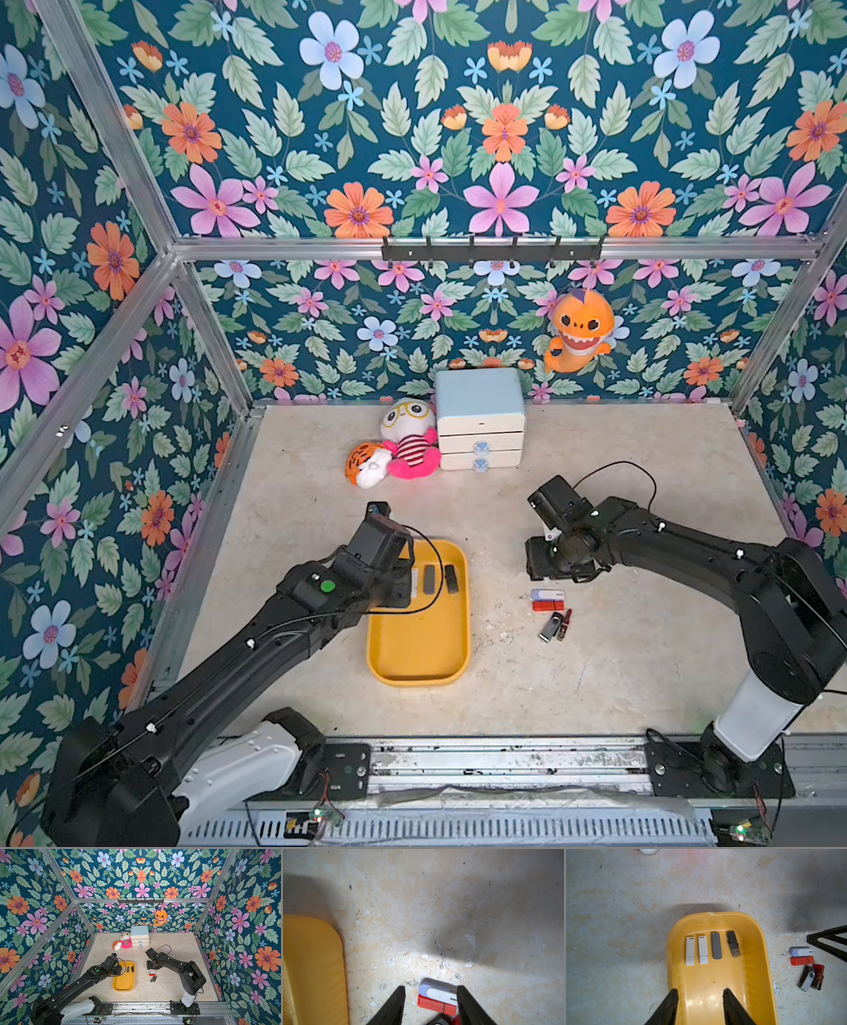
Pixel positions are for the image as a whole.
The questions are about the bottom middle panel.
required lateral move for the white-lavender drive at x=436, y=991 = right
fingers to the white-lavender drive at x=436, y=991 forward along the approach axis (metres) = 0.027
